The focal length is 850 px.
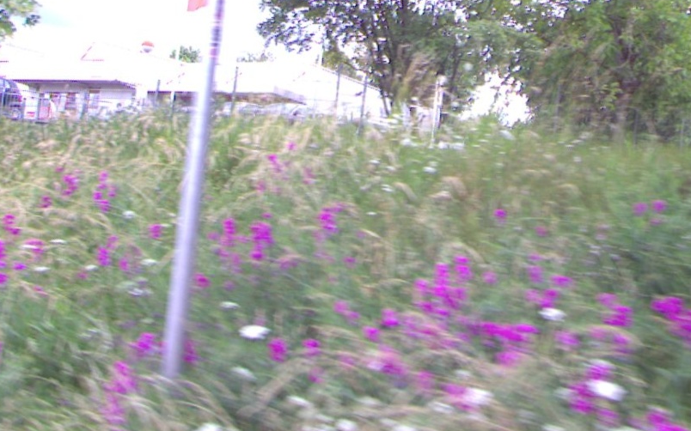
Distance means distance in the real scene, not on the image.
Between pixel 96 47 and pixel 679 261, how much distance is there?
55.4 metres

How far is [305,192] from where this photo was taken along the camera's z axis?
235 inches

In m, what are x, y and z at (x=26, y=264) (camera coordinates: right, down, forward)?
(-1.65, 0.24, 4.52)

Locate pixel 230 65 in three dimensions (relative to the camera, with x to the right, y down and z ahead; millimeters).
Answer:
(-7096, -9049, 53264)

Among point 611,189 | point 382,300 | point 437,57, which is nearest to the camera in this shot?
point 382,300

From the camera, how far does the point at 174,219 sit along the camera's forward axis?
6.52m

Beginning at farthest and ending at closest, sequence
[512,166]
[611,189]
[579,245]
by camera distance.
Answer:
[512,166] → [611,189] → [579,245]

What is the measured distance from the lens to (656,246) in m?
4.69

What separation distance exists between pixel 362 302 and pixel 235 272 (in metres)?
0.81

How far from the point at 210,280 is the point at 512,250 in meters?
1.82

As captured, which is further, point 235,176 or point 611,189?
point 235,176

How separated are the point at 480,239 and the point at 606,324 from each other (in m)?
2.21

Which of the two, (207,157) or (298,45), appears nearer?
(207,157)

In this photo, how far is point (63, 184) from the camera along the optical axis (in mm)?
7016

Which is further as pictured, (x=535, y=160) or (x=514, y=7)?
(x=514, y=7)

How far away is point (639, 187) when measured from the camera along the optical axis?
6.04 m

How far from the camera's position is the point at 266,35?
15435 mm

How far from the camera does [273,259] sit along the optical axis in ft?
14.3

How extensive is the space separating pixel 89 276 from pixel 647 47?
15.7 metres

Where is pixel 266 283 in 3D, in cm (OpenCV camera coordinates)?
(-40, 34, 447)

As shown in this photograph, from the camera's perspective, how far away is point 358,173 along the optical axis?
23.2 feet

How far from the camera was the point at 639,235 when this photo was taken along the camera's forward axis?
477 centimetres

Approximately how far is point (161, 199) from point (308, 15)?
913 cm
